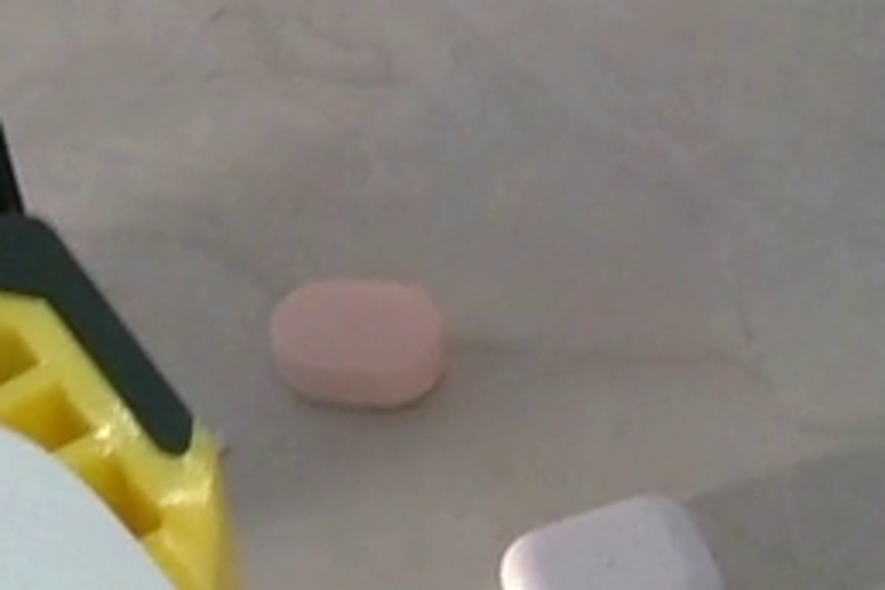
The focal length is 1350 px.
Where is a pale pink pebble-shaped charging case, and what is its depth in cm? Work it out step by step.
Location: (361, 344)
Opposite edges: (272, 343), (444, 343)
Size in the image = 444 - 272 = 172 px
True size ≈ 5.8 cm
Distance from the camera = focal length · true size / size in the image = 1350 · 5.8 / 172 = 45.5 cm
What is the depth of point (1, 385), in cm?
14.9
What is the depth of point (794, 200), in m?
0.49
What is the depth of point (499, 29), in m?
0.58
